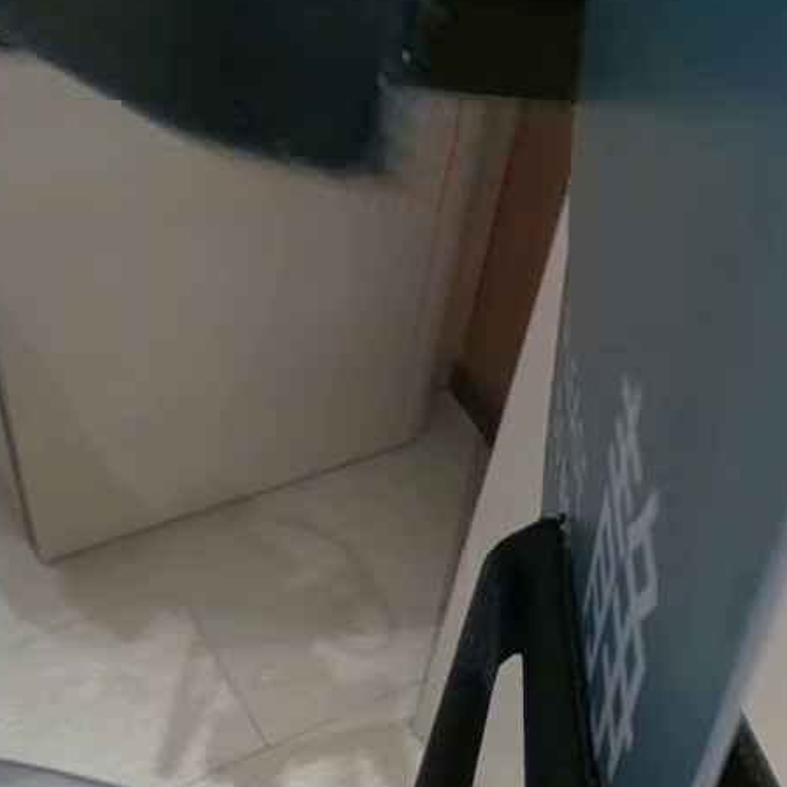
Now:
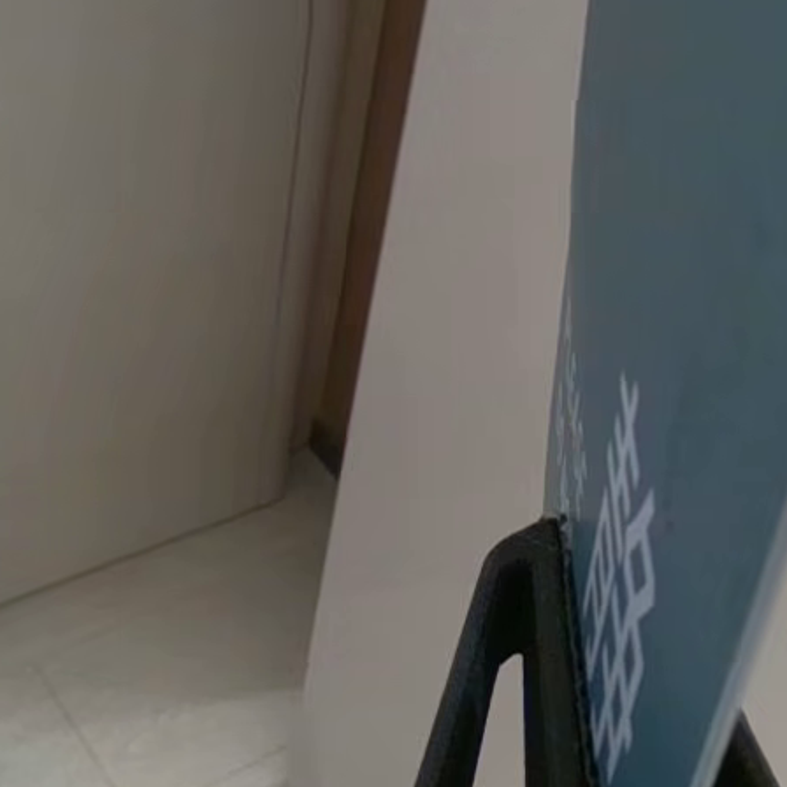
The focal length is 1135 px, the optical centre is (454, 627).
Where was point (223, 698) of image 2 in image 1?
[358, 632]
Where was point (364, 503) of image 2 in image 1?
[531, 437]
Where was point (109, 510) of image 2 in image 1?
[255, 442]
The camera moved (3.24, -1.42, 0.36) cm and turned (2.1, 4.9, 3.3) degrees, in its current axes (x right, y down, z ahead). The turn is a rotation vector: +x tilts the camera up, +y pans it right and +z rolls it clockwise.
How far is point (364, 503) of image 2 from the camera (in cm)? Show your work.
In image 1: (531, 437)
Lens distortion: small
Corrected for the turn = (531, 437) rotated by (-2.1, -4.9, -3.3) degrees = (424, 479)
Parallax in x = 424 - 364 = 60 px
Pixels from centre = 424 - 454 = -30 px
Depth = (focal length * move right - pixels from centre * move ahead) / parallax = (1135 * 3.24 - (-30) * 0.36) / 60 = (3677.4 - (-10.8)) / 60 = 3688.2 / 60 = 61.5 cm
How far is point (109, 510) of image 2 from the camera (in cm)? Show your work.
In image 1: (255, 442)
Lens distortion: small
Corrected for the turn = (255, 442) rotated by (-2.1, -4.9, -3.3) degrees = (145, 496)
Parallax in x = 145 - 109 = 36 px
Pixels from centre = 145 - 454 = -309 px
Depth = (focal length * move right - pixels from centre * move ahead) / parallax = (1135 * 3.24 - (-309) * 0.36) / 36 = (3677.4 - (-111.24)) / 36 = 3788.64 / 36 = 105.2 cm
